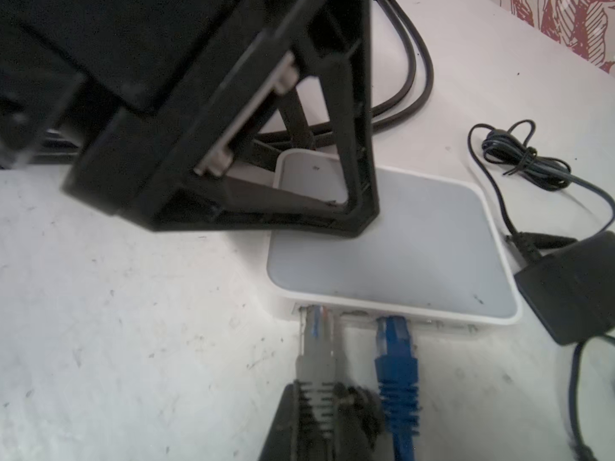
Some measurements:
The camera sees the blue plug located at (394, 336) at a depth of 3.9 inches.
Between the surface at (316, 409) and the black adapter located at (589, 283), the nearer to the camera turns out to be the surface at (316, 409).
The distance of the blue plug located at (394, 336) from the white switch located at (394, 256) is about 1.1 inches.
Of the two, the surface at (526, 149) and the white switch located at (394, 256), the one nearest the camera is the white switch located at (394, 256).
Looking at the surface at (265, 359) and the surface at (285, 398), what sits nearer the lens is the surface at (285, 398).
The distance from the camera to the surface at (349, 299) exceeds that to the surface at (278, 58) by 1.8 inches.
